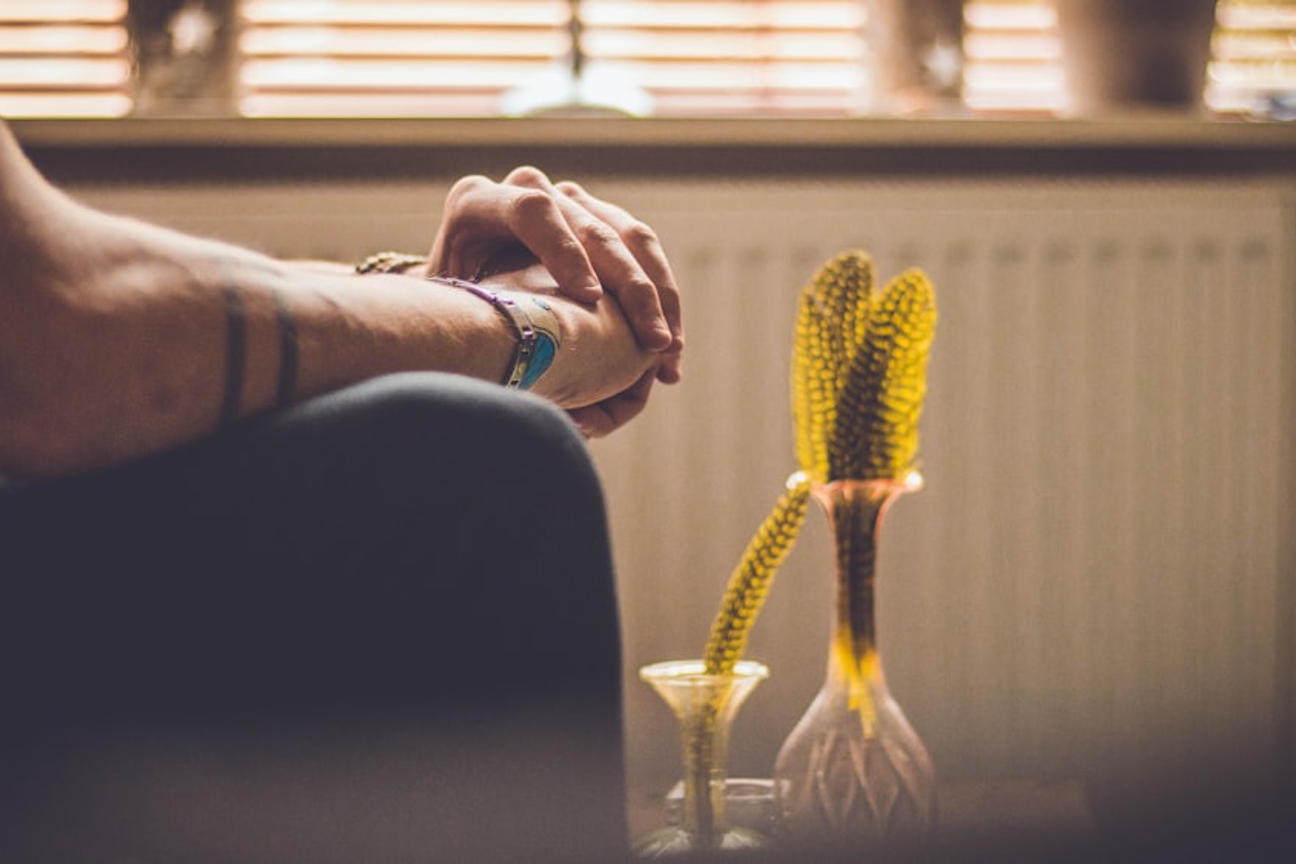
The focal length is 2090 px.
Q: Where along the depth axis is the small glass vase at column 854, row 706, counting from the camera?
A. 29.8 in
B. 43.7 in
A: B
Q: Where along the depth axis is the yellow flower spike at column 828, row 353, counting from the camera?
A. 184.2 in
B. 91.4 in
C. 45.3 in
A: C
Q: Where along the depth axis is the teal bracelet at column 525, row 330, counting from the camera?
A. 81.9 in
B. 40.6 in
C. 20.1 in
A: B
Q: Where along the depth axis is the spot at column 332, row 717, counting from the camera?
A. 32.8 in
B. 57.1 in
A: A
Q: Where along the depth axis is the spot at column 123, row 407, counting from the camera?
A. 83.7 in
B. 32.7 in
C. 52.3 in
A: B
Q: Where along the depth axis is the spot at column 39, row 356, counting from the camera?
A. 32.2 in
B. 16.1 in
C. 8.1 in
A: A
